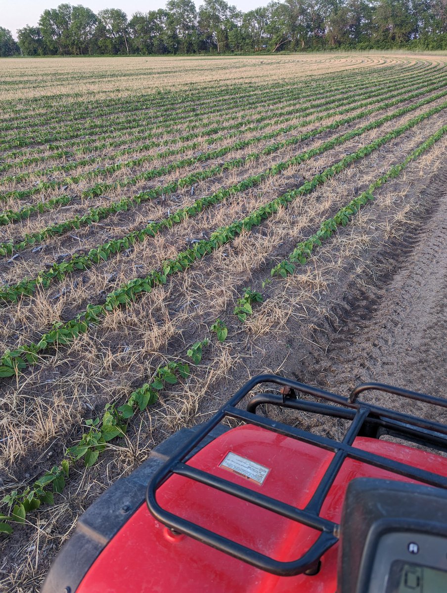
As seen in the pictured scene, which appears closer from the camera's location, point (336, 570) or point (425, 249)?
point (336, 570)

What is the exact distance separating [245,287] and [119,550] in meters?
3.72

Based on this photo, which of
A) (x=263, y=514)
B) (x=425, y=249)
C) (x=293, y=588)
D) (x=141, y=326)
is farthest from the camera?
(x=425, y=249)

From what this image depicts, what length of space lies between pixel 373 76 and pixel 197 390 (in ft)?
99.5

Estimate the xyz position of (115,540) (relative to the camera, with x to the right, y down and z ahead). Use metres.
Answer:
(-0.35, 0.79, 1.32)

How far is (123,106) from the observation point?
718 inches

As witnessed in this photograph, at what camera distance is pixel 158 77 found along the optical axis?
31016 mm

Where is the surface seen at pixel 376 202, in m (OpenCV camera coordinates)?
(2.69, -1.66, 7.21)

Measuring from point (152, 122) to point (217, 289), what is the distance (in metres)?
11.9

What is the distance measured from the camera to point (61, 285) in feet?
16.4

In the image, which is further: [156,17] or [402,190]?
[156,17]

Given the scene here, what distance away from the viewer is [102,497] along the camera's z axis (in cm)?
156

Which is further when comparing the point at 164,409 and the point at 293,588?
the point at 164,409

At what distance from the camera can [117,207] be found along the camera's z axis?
7203 millimetres

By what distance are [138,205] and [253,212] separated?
2.23m

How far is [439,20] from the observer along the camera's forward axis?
6119cm

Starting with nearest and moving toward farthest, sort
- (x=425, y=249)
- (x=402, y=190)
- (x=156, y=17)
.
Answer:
(x=425, y=249) → (x=402, y=190) → (x=156, y=17)

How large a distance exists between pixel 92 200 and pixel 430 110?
1330 centimetres

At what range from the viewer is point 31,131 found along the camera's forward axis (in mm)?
13914

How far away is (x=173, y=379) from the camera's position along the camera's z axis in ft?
11.4

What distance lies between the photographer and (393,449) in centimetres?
165

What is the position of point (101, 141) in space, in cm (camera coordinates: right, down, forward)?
(-366, -465, 1227)

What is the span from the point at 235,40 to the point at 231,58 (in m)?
21.0
